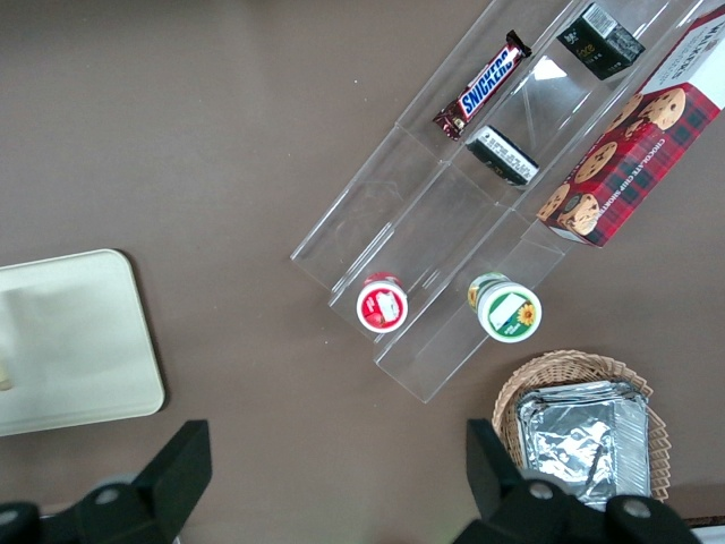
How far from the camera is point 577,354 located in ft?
2.014

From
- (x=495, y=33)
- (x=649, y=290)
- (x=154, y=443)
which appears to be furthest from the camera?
(x=154, y=443)

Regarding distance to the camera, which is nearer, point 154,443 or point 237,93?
point 237,93

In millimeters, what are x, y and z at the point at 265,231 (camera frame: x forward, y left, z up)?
(626, 145, 51)

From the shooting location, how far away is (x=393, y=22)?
1.871ft

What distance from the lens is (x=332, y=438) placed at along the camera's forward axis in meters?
0.676

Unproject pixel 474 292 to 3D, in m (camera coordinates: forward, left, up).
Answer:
(0.448, -0.104, -0.024)

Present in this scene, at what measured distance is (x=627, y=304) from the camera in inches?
24.52

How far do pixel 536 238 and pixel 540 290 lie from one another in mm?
161

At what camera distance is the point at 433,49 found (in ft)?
1.885

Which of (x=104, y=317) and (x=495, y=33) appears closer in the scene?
(x=495, y=33)

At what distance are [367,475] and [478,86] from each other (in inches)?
22.01

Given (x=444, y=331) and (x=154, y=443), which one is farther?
(x=154, y=443)

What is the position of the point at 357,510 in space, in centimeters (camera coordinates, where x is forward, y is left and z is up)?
(69.6, 1.9, -37.3)

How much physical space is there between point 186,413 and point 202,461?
24.09 inches

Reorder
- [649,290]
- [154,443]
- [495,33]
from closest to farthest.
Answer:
[495,33] < [649,290] < [154,443]

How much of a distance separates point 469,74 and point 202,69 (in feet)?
1.135

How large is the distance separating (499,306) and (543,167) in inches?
10.15

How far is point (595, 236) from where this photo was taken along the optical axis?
0.400m

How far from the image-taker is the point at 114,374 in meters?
0.673

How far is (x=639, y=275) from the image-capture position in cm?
61.4

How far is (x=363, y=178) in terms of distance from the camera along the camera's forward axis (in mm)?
606

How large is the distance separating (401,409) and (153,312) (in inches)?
15.31
